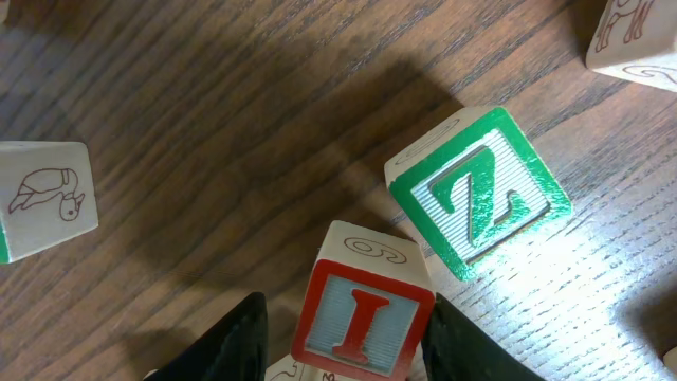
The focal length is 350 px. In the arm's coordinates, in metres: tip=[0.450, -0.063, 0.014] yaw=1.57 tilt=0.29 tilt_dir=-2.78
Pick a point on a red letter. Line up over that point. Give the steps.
Red letter: pixel (370, 302)
Going straight down, the gripper lands at: (337, 312)
Offset right in the picture: about 0.009 m
Offset up in the picture: about 0.010 m
Picture right, in the arm's axes = (cos(yaw), sin(yaw)) = (cos(1.57), sin(1.57)) = (0.001, 1.000)
Picture up, in the arm's axes = (-sin(yaw), cos(yaw)) = (-1.000, 0.001)
Move = offset right * picture right + offset up * picture up = 0.009 * (0.001, 1.000) + 0.010 * (-1.000, 0.001) = (-0.010, 0.009) m
Goal = tip + move = (0.450, -0.063) + (-0.010, 0.009) = (0.440, -0.054) m
Distance to move = sqrt((-0.010)^2 + 0.009^2) = 0.013 m
Lined up before moving (within 0.02 m)? 0.013 < 0.02, so yes
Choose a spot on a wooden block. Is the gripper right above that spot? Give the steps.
Wooden block: pixel (478, 194)
Going straight down, the gripper lands at: (337, 312)
Offset right in the picture: about 0.032 m
Offset up in the picture: about 0.036 m
Picture right, in the arm's axes = (cos(yaw), sin(yaw)) = (cos(1.57), sin(1.57)) = (0.001, 1.000)
Picture up, in the arm's axes = (-sin(yaw), cos(yaw)) = (-1.000, 0.001)
Move = offset right * picture right + offset up * picture up = 0.032 * (0.001, 1.000) + 0.036 * (-1.000, 0.001) = (-0.036, 0.032) m
Goal = tip + move = (0.450, -0.063) + (-0.036, 0.032) = (0.414, -0.031) m
Distance to move = sqrt((-0.036)^2 + 0.032^2) = 0.048 m
Lined up (within 0.02 m)? 0.048 >= 0.02, so no
